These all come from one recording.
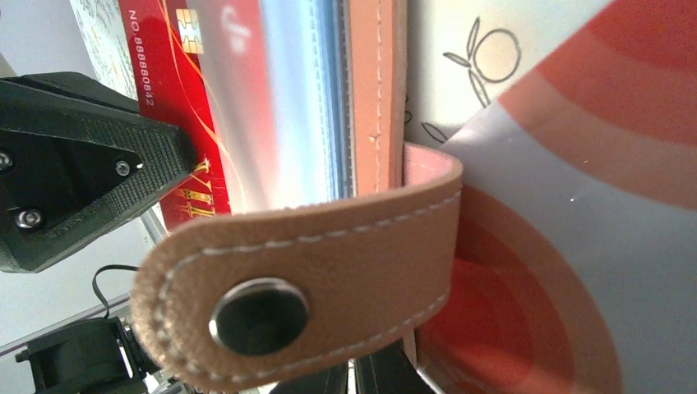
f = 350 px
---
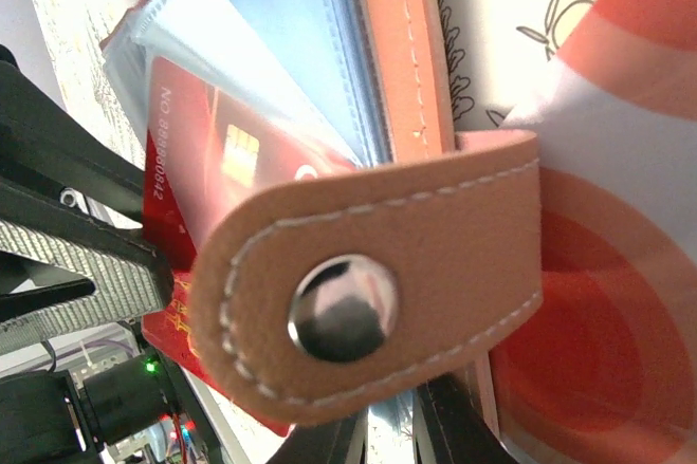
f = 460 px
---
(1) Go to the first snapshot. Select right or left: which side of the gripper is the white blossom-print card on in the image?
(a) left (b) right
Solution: (b)
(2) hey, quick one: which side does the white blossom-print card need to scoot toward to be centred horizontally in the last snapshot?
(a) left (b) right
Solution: (a)
